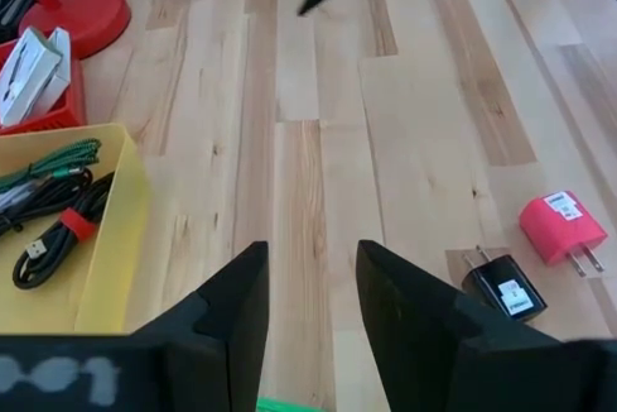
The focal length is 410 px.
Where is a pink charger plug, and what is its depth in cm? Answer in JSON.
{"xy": [560, 225], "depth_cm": 27.2}
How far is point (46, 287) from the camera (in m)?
0.342
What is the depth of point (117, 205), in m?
0.315
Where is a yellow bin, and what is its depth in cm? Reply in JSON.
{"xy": [112, 197], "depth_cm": 30.8}
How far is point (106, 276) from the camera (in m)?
0.292
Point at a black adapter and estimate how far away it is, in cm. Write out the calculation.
Pixel: (504, 288)
Edges: (467, 262), (546, 306)
Apparent size = √((546 - 467)² + (306 - 262)²) = 90 px
Real size ≈ 6.0 cm
Distance = focal length × real size / apparent size = 410 × 6.0 / 90 = 27.3 cm
